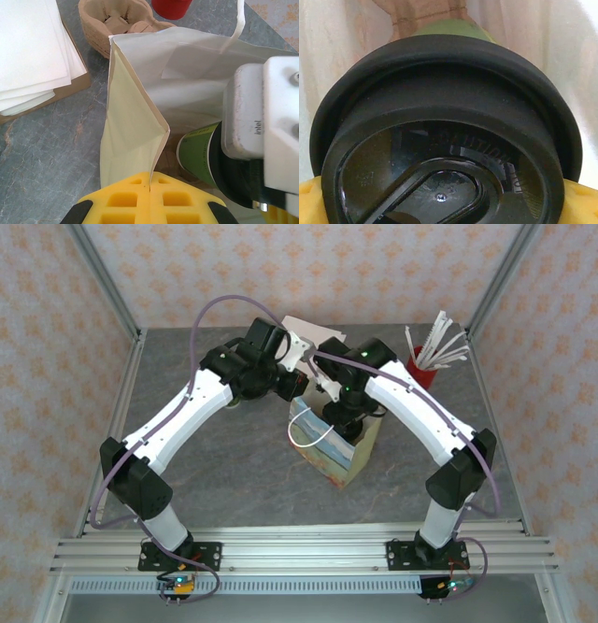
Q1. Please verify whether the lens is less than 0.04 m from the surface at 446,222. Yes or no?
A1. No

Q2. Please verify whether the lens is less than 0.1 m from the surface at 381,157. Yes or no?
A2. Yes

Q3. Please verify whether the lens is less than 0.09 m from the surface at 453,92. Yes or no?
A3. Yes

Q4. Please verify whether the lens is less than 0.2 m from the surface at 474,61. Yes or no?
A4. Yes

